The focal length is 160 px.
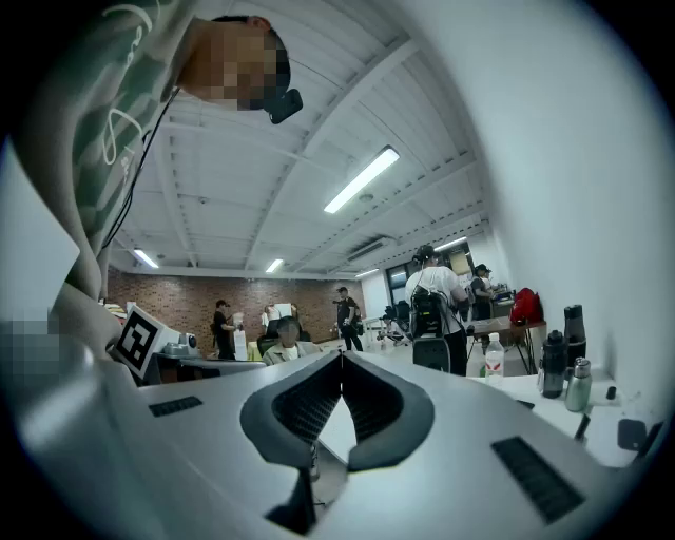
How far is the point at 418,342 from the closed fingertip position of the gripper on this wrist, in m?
1.139

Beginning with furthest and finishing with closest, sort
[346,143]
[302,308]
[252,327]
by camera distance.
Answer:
[302,308]
[252,327]
[346,143]

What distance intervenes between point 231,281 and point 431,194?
524.7 centimetres

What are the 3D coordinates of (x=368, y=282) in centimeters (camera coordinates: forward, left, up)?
(447.7, -83.1, -31.8)

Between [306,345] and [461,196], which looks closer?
[306,345]

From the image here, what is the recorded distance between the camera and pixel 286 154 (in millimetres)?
1462

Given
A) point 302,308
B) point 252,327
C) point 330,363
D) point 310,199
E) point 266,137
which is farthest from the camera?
point 302,308

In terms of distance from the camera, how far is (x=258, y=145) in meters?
1.313

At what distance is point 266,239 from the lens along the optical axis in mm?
3151

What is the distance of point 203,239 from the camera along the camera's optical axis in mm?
2634

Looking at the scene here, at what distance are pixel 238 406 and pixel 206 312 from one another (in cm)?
495.8

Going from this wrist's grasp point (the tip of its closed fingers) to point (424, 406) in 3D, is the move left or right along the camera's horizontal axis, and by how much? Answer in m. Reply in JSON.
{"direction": "right", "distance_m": 0.039}

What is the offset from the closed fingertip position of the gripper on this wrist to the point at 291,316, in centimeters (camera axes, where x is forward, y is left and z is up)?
(130.8, 43.6, -37.4)

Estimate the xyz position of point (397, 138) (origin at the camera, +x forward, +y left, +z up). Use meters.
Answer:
(1.500, -0.681, 1.564)

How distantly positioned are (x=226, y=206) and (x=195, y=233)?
3.659 feet

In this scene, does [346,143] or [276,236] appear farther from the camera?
[276,236]

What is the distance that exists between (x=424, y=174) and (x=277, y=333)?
9.289 feet

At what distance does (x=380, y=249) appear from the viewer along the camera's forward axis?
12.532 feet

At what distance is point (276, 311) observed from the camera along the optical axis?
4294mm

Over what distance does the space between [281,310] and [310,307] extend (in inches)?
36.63

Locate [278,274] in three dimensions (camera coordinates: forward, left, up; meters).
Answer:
(4.740, 1.866, -0.117)

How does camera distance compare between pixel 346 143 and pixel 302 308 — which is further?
pixel 302 308

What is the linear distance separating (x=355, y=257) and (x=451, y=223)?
2.413 metres

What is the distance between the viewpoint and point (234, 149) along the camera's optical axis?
130.1cm

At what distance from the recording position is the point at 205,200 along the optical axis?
1824 mm

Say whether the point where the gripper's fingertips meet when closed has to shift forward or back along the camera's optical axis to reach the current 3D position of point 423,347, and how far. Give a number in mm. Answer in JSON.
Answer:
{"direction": "forward", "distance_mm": 857}

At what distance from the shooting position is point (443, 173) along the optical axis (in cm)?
183.1
